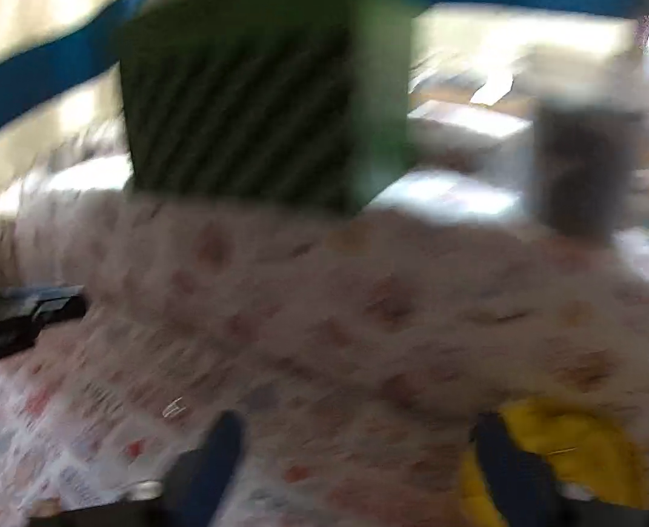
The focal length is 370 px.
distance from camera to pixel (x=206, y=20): 0.158 m.
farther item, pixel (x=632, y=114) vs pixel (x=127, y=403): Pixel (x=127, y=403).
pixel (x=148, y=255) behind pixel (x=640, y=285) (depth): 0.158 m.
